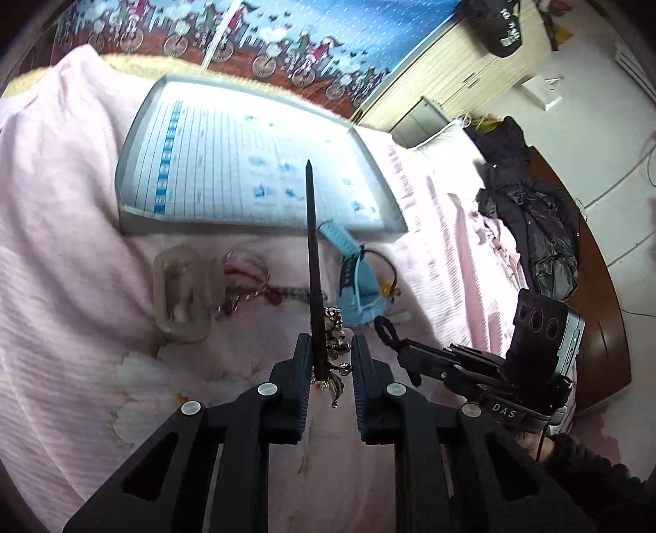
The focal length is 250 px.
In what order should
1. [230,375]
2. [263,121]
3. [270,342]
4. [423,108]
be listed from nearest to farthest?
[230,375] < [270,342] < [263,121] < [423,108]

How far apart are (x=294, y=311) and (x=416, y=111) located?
4.528 ft

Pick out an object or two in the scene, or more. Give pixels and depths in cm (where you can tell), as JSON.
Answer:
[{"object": "dark hair stick", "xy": [313, 254]}, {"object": "clear hair clip", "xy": [181, 295]}, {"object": "grey grid-lined tray", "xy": [135, 222], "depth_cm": 14.7}]

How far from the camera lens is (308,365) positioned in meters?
0.099

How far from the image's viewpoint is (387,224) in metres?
0.376

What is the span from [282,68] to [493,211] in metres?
0.983

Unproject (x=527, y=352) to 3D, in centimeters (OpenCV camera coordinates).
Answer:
(17.2, 6.6, 16.1)

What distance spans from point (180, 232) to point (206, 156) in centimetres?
11.8

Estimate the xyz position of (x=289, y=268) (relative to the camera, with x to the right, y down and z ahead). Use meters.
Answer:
(-0.039, -0.008, 0.246)

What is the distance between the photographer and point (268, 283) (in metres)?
0.224

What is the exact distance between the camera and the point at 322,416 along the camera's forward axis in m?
0.168

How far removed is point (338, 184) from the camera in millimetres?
361

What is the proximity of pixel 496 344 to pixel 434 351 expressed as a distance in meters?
0.273

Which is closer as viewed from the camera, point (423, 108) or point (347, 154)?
point (347, 154)

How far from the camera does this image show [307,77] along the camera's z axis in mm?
797

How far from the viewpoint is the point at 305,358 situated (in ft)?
0.329

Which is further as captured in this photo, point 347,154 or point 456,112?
point 456,112

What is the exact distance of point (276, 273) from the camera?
23.5cm
